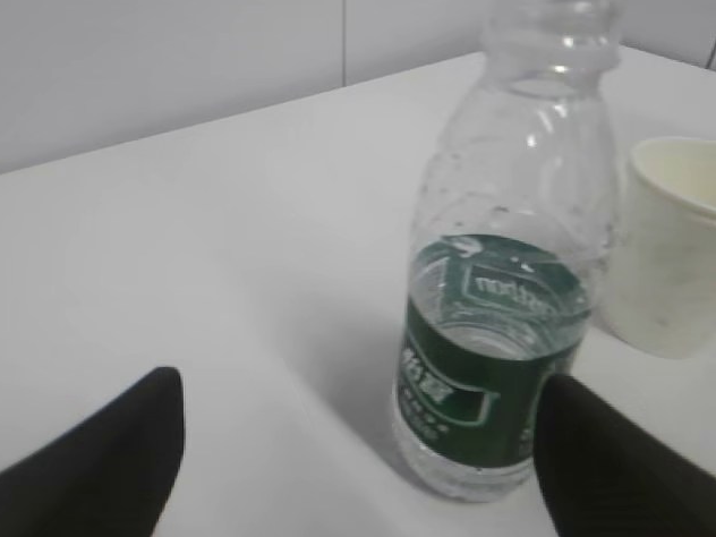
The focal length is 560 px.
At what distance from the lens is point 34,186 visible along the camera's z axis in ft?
1.190

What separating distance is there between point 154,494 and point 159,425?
0.042ft

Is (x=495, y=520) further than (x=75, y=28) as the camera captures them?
No

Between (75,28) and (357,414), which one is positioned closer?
(357,414)

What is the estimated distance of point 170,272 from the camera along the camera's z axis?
296 millimetres

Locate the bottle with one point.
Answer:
[503, 290]

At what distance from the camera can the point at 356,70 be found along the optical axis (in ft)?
1.839

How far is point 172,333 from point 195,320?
0.041ft

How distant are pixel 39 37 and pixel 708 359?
1.408 feet

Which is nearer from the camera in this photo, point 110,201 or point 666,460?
point 666,460

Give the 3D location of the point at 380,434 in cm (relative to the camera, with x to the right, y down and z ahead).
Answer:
(0.9, 6.5, 22.1)

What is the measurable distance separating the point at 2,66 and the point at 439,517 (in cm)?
37.0

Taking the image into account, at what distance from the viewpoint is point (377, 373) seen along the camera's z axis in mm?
245

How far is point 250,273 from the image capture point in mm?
298

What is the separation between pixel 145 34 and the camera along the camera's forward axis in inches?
16.02

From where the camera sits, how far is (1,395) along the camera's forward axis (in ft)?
0.747

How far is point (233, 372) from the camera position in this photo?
0.242 m

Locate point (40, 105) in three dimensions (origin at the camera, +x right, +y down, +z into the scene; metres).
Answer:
(-0.219, -0.112, 0.383)
